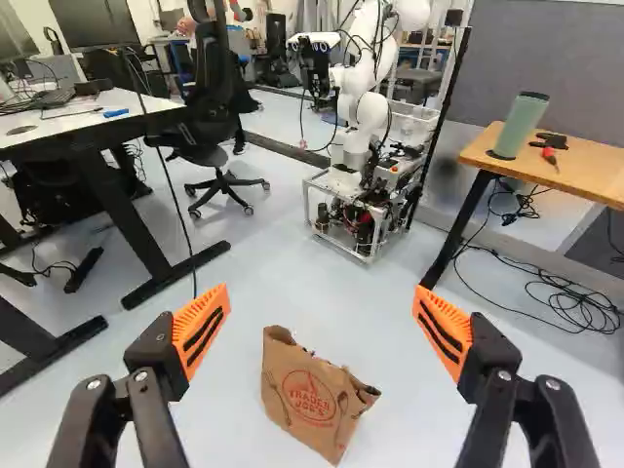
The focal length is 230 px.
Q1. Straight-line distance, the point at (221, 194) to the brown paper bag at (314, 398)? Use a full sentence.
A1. Between the point at (221, 194) and the brown paper bag at (314, 398), the distance is 1.757 metres.

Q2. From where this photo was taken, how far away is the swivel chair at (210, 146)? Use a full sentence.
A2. Measured from the camera, the swivel chair at (210, 146) is 1.556 metres away.

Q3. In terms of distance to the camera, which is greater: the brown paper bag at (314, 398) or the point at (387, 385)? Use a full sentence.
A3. Between the brown paper bag at (314, 398) and the point at (387, 385), the object deeper in the scene is the point at (387, 385).

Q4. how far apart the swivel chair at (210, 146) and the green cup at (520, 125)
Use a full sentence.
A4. Going straight from the swivel chair at (210, 146) to the green cup at (520, 125) covers 1.626 metres.

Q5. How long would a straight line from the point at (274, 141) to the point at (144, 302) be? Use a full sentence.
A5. The estimated distance from the point at (144, 302) to the point at (274, 141) is 2.309 metres.

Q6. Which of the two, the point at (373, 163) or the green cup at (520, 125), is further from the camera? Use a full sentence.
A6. Of the two, the point at (373, 163) and the green cup at (520, 125), the farther is the point at (373, 163).

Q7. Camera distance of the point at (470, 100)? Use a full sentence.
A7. The point at (470, 100) has a depth from the camera of 1.189 metres.

